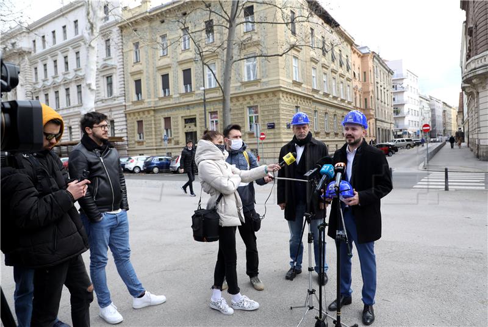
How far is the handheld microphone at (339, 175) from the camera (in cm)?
286.1
